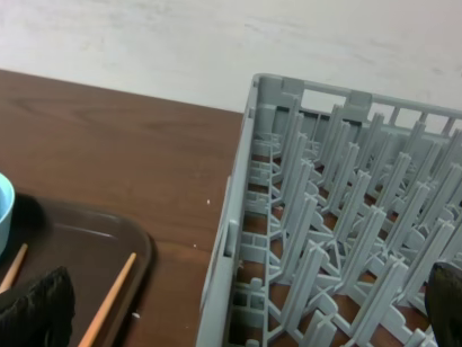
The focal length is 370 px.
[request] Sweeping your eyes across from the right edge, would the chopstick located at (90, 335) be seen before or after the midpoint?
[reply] after
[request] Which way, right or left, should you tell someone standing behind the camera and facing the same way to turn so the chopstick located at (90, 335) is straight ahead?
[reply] left
